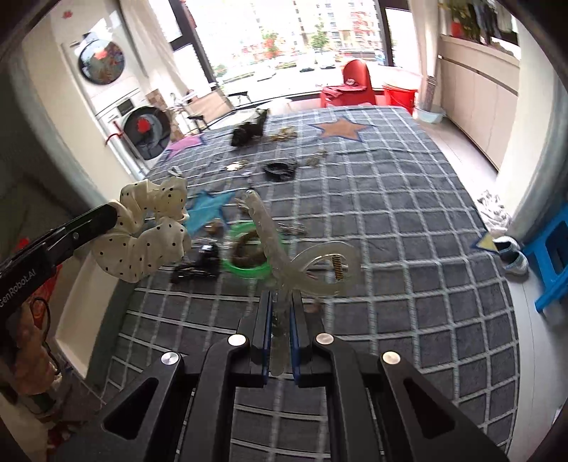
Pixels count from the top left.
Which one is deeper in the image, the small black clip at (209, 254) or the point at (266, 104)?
Looks like the point at (266, 104).
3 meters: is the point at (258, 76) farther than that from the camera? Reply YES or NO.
NO
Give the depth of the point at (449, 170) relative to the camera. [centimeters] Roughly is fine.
Estimated at 28 centimeters.
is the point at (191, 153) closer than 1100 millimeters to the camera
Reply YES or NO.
YES
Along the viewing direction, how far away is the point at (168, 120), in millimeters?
1570 millimeters from the camera.
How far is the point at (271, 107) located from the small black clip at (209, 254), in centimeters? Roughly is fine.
Around 180 centimeters, point to point.
